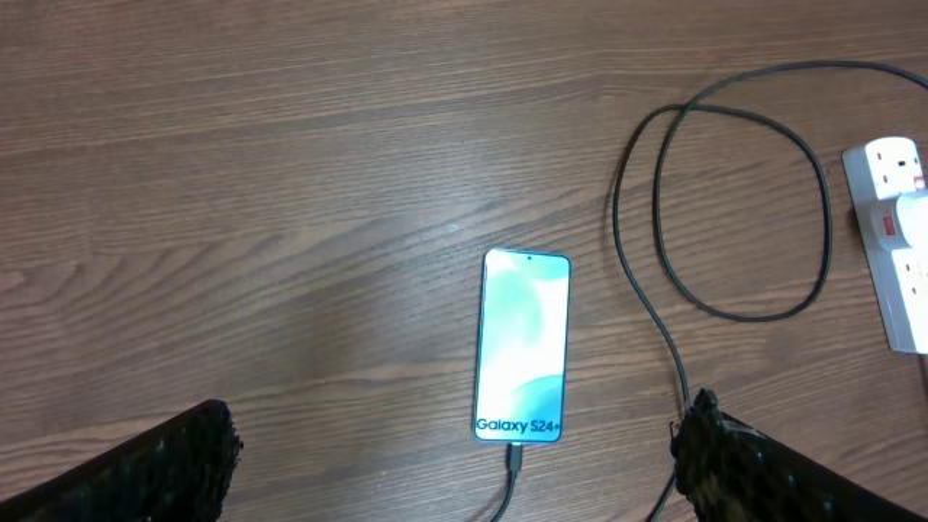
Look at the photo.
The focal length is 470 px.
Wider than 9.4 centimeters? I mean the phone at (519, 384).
No.
